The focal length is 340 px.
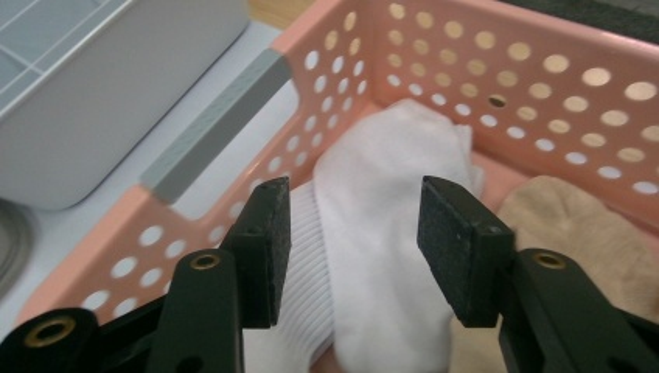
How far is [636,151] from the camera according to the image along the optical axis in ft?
0.475

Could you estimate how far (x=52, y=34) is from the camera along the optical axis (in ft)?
0.875

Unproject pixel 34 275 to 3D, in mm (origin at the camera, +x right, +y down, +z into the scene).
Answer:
(-187, 57, 214)

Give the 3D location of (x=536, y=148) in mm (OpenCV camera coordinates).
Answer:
(110, -20, 176)

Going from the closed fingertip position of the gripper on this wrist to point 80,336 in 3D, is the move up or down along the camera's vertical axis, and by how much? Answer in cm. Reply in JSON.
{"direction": "down", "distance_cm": 1.6}

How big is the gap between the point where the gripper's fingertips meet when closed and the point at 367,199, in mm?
71

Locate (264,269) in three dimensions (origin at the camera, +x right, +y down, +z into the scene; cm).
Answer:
(-1.4, 1.8, 7.4)

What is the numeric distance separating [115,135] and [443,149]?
0.211 m

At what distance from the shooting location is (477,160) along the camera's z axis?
197 millimetres

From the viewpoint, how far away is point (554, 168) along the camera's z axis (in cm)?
17.8

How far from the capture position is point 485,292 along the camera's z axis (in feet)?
0.244

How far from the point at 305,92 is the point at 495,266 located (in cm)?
12.5

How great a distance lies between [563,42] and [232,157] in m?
0.189

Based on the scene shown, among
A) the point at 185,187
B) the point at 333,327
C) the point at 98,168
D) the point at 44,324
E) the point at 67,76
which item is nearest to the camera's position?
the point at 44,324

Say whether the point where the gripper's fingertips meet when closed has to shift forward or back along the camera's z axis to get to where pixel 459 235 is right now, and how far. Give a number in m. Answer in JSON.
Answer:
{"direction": "back", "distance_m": 0.034}

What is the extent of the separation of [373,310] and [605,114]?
5.22 inches

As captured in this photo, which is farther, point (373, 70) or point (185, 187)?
point (373, 70)

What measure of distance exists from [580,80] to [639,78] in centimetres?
1.8

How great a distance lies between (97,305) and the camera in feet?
0.416

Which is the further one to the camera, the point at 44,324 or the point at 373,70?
the point at 373,70

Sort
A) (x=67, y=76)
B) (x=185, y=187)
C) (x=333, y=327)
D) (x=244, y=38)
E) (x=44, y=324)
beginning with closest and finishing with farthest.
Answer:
(x=44, y=324)
(x=185, y=187)
(x=333, y=327)
(x=67, y=76)
(x=244, y=38)

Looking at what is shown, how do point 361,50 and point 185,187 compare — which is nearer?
point 185,187

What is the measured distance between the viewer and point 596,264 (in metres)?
0.153

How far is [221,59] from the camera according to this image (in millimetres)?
272

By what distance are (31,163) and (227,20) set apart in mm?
162

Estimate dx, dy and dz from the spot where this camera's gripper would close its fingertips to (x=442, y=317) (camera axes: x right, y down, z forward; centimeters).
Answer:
(4.3, 5.1, 4.0)

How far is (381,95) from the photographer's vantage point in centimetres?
21.9
